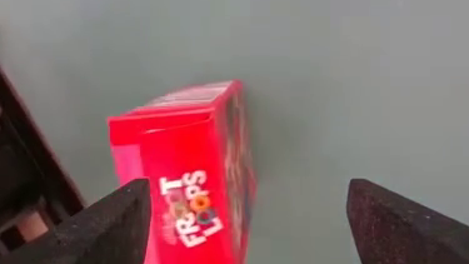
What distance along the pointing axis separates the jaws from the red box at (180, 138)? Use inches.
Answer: 1.7
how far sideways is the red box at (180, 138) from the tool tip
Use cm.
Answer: left by 2.3
